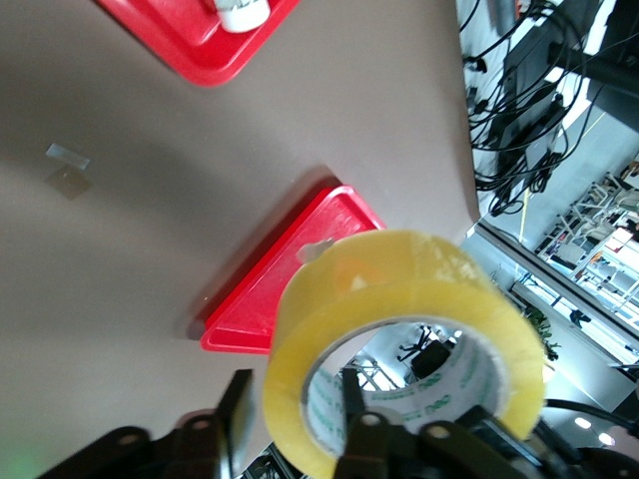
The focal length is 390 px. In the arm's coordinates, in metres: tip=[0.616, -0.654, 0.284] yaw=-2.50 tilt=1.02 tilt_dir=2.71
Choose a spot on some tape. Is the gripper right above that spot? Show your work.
Tape: at (399, 289)
Spot straight below the gripper: (284, 372)
Gap right in the image ~ 0.053 m
Gap up in the image ~ 0.031 m
Image right, in the arm's axes = (cos(yaw), sin(yaw)) = (cos(-2.50), sin(-2.50)) = (-0.801, -0.598)
Image up, in the arm's axes = (-sin(yaw), cos(yaw)) = (0.598, -0.801)
Move = gap right * image right + gap up * image up = 0.053 * (-0.801, -0.598) + 0.031 * (0.598, -0.801) = (-0.024, -0.057) m
New position = tip + move = (0.616, -0.654) + (-0.024, -0.057) = (0.592, -0.711) m
Distance to move = sqrt((-0.024)**2 + (-0.057)**2) = 0.062 m
Lined up (within 0.02 m)? 0.062 >= 0.02, so no
